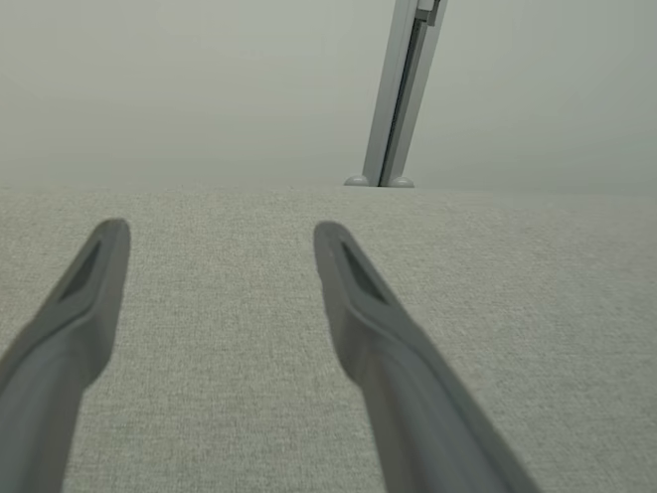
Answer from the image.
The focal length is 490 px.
* **nearer to lens (the surface at (x=293, y=318) / the surface at (x=431, y=272)):** the surface at (x=293, y=318)
* **nearer to lens (the surface at (x=656, y=248) / the surface at (x=212, y=475)):** the surface at (x=212, y=475)
* **nearer to lens (the surface at (x=2, y=79) / the surface at (x=294, y=294)):** the surface at (x=294, y=294)
* **the surface at (x=561, y=245) range from camera:** 0.401 m
